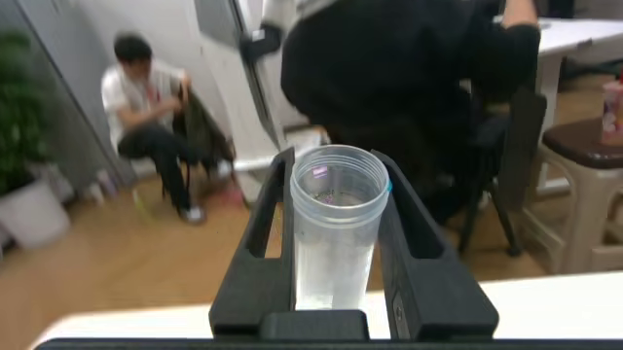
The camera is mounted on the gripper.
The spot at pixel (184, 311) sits 42.9 cm from the camera.
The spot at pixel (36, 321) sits 158.0 cm from the camera.
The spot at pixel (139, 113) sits 196.8 cm from the camera.
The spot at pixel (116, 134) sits 205.4 cm from the camera.
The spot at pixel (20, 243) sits 233.1 cm from the camera.
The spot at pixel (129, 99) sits 192.8 cm from the camera.
